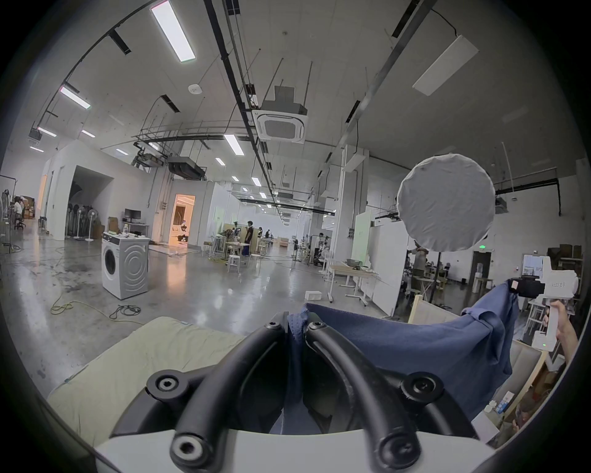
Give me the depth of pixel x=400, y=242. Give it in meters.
2.82

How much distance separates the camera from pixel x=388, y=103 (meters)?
3.49

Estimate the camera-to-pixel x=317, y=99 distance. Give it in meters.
4.08

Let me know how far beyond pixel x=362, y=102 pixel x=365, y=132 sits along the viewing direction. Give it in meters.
2.30

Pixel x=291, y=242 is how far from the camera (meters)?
7.84

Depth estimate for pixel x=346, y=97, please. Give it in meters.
3.78

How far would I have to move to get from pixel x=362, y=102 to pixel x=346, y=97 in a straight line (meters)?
1.44

